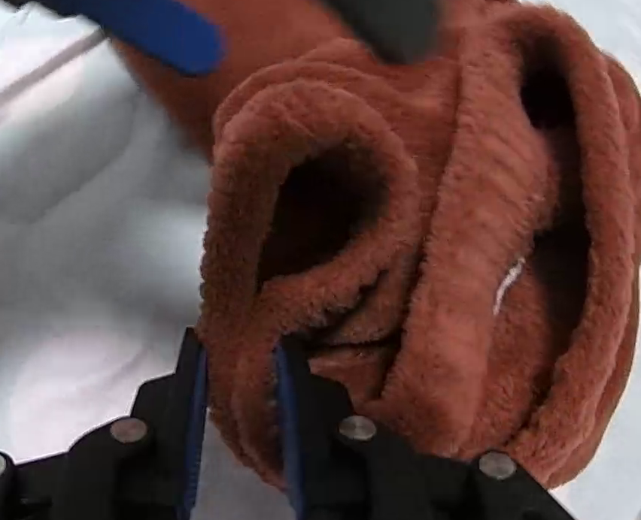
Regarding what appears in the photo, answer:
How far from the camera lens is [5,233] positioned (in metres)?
0.145

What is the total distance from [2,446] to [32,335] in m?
0.042

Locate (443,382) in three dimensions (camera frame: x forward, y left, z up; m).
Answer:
(0.094, -0.027, -0.026)

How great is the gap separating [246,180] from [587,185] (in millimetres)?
83

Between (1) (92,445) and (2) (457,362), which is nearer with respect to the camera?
(1) (92,445)

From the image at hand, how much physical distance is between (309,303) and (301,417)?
0.027 m

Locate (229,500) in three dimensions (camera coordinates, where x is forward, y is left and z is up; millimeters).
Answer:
(142, 28, -84)

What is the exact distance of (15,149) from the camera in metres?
0.158

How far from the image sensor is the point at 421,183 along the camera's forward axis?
0.103 meters

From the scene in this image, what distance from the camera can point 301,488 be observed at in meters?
0.068

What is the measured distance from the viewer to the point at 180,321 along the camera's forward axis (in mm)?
160

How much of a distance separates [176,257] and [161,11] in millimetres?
96

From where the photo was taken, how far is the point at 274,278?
10.5 cm

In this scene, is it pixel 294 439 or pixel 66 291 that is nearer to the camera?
pixel 294 439

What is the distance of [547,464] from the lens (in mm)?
97

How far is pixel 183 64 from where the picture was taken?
0.104 m

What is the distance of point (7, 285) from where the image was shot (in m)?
0.140

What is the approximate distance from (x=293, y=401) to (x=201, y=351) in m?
0.026

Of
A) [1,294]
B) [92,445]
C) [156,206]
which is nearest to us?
[92,445]

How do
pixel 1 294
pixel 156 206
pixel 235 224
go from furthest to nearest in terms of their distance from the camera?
pixel 156 206 → pixel 1 294 → pixel 235 224

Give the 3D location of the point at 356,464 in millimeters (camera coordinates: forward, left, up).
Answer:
(73, -7, -34)

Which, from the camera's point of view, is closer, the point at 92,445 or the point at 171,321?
the point at 92,445

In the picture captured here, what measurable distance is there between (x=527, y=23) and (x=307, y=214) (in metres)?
0.084
